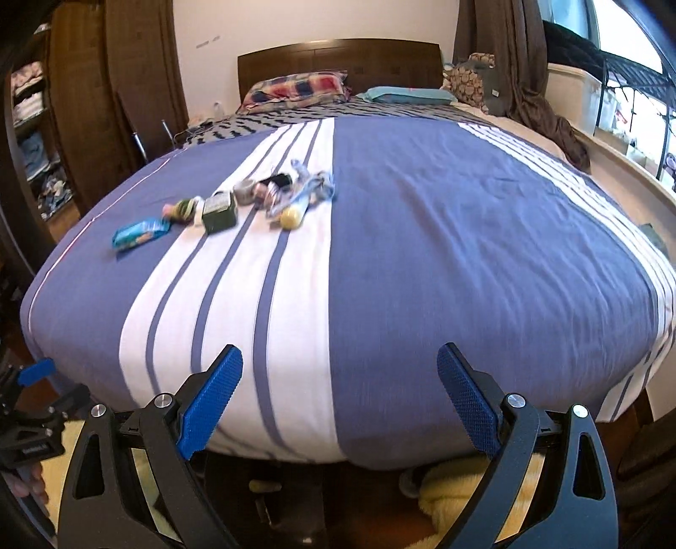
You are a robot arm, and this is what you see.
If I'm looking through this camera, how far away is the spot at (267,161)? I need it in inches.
18.8 in
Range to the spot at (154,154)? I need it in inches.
49.8 in
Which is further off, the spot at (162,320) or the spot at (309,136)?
The spot at (309,136)
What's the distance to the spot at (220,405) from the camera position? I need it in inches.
3.4 in
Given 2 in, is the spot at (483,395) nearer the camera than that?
No
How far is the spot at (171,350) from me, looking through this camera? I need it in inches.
6.7 in
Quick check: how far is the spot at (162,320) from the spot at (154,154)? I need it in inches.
68.4 in
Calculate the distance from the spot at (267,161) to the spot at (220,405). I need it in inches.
19.5 in
